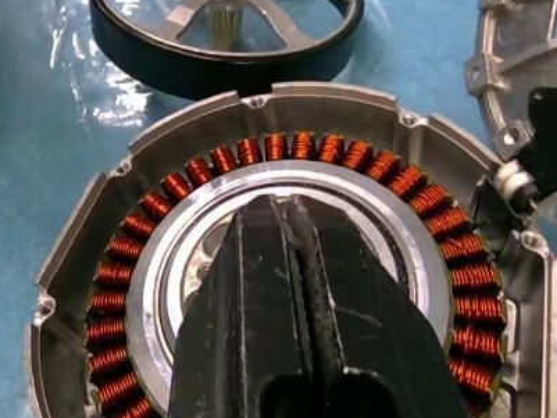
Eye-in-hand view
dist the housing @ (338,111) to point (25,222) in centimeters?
9.7
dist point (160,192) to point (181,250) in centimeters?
2.0
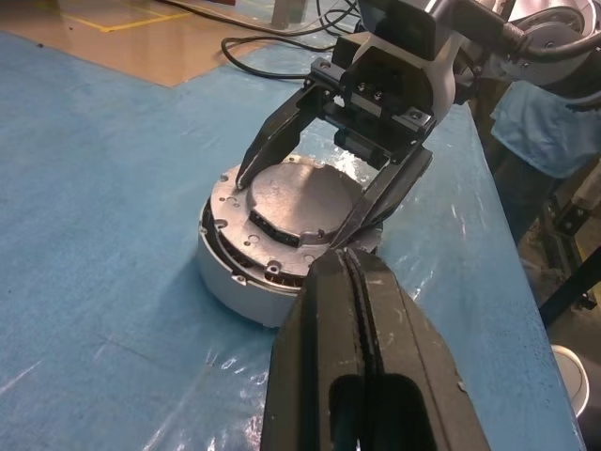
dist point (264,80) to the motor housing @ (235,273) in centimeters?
37.5
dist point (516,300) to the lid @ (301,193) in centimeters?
16.3
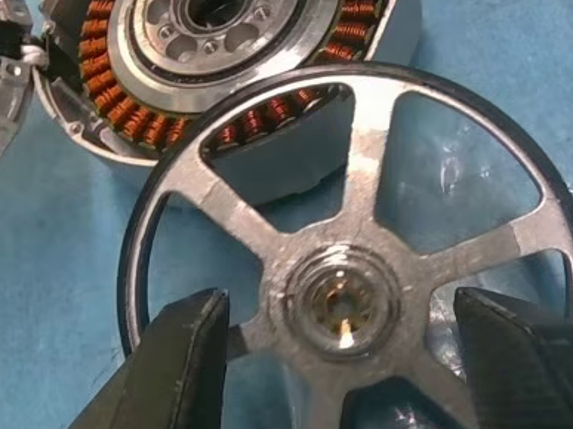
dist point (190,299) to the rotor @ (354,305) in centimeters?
2.8
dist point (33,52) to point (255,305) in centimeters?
8.3
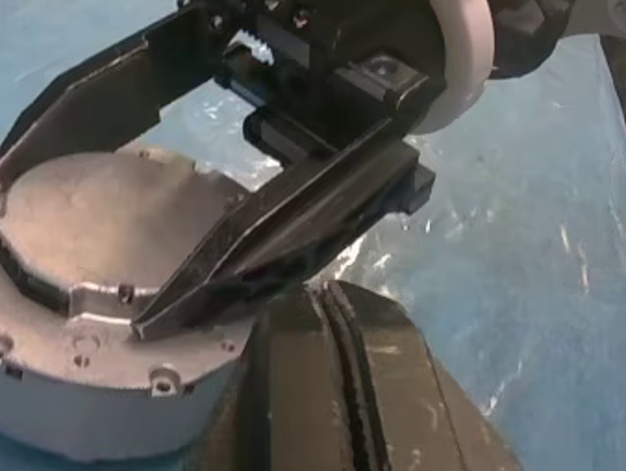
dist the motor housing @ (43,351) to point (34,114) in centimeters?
6.5
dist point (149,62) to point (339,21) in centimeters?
5.3
